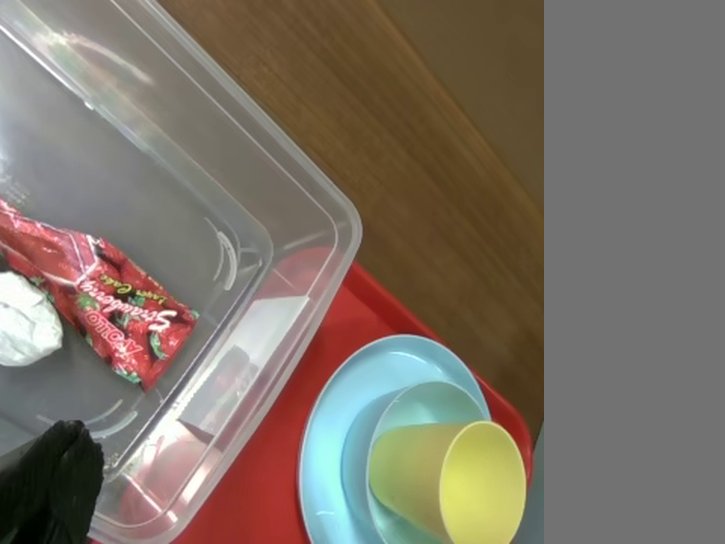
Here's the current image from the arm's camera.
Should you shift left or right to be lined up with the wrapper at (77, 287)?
left
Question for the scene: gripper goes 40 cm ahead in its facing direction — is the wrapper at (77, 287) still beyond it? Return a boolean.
false
